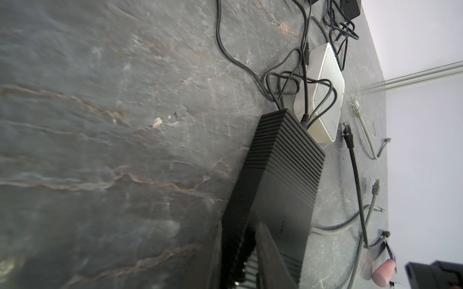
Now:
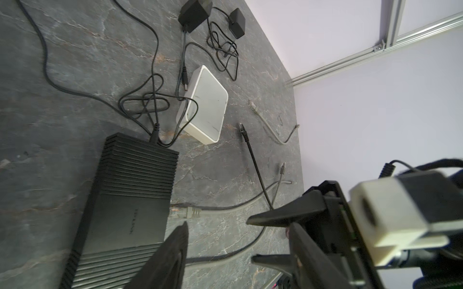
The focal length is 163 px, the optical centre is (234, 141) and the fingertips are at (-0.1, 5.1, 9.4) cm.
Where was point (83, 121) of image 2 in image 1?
[222, 89]
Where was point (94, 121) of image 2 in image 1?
[230, 91]
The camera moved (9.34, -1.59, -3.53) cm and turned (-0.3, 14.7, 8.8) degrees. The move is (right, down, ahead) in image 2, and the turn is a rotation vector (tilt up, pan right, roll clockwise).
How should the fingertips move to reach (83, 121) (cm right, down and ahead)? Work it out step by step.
Same point in image 1: (222, 89)
Lens distortion: small
With the camera's turn undone = (222, 89) rotated by (0.3, -14.7, -8.8) degrees = (170, 91)
Parallax in x = 170 − 83 = 87 px
Pixels from centre = 170 − 234 = -64 px
Depth = (focal length × move right − pixels from centre × move ahead) / parallax = (163 × 9.34 − (-64) × (-3.53)) / 87 = (1522.42 − 225.92) / 87 = 1296.5 / 87 = 14.9 cm
Right of the camera = (x − centre x) × depth / focal length = (83 − 234) × 14.9 / 163 = -13.8 cm
Down from the camera = (y − centre y) × depth / focal length = (121 − 141) × 14.9 / 163 = -1.8 cm
From the fingertips = (right, down, depth) − fingertips = (-13.8, -1.8, 14.9) − (-0.1, 5.1, 9.4) = (-13.7, -6.9, 5.5) cm
Between the fingers? no
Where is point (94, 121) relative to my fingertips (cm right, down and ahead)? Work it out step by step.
Same point in image 1: (230, 91)
Lens distortion: small
With the camera's turn undone = (230, 91) rotated by (0.3, -14.7, -8.8) degrees = (179, 92)
Parallax in x = 179 − 94 = 85 px
Pixels from centre = 179 − 234 = -55 px
Depth = (focal length × move right − pixels from centre × move ahead) / parallax = (163 × 9.34 − (-55) × (-3.53)) / 85 = (1522.42 − 194.15) / 85 = 1328.27 / 85 = 15.6 cm
Right of the camera = (x − centre x) × depth / focal length = (94 − 234) × 15.6 / 163 = -13.4 cm
Down from the camera = (y − centre y) × depth / focal length = (121 − 141) × 15.6 / 163 = -1.9 cm
From the fingertips = (right, down, depth) − fingertips = (-13.4, -1.9, 15.6) − (-0.1, 5.1, 9.4) = (-13.3, -7.0, 6.2) cm
Between the fingers? no
